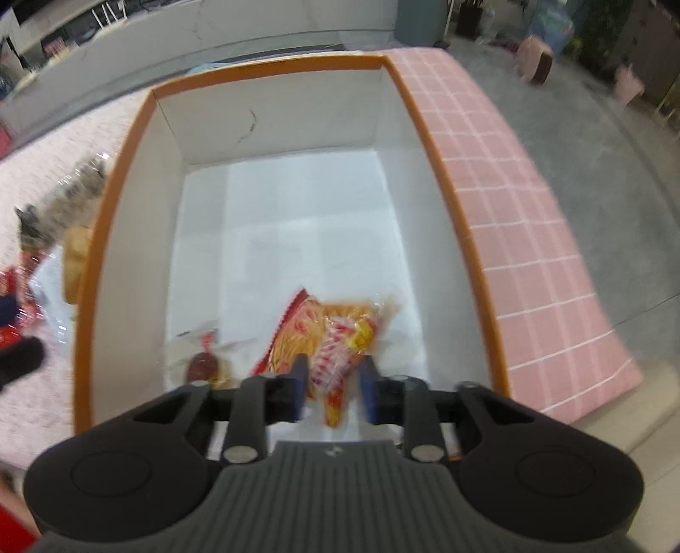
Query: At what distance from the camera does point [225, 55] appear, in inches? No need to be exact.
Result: 45
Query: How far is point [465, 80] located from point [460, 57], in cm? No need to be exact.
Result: 116
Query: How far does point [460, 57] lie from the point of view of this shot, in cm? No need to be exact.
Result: 116
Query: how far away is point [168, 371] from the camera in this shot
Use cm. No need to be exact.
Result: 23
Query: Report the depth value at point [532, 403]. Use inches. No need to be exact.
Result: 9
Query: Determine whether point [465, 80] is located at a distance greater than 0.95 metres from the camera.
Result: nope
